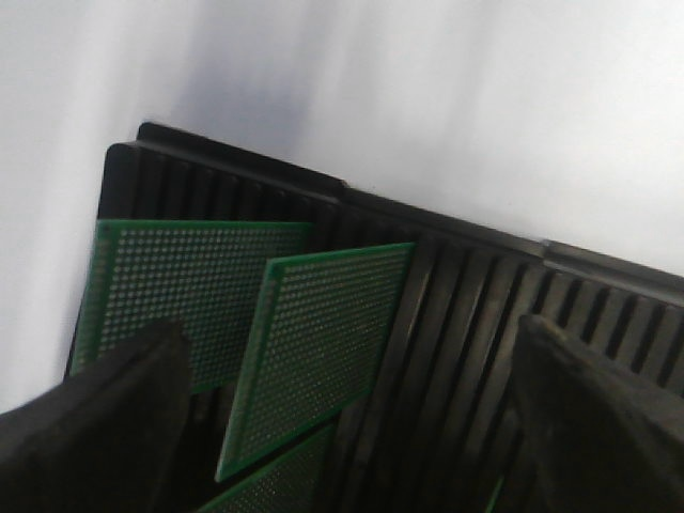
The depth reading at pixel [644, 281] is eight inches.
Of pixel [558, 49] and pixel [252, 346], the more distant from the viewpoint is pixel [558, 49].
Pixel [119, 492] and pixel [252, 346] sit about two inches from each other.
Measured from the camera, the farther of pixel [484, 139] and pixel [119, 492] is pixel [484, 139].
